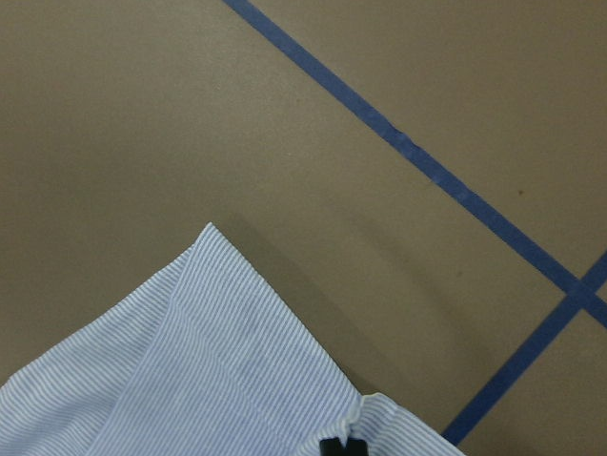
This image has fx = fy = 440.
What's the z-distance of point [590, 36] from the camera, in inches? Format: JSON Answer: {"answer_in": 9.5}
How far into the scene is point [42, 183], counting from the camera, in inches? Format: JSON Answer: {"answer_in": 10.7}
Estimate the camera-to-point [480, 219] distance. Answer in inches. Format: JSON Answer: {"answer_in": 9.4}
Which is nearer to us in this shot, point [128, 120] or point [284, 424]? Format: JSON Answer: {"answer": "point [284, 424]"}
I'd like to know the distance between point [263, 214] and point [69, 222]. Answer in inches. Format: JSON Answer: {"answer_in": 4.7}
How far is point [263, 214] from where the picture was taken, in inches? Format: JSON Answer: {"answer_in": 9.9}
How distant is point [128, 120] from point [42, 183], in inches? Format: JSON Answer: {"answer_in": 2.6}
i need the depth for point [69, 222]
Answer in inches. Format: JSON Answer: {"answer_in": 10.5}
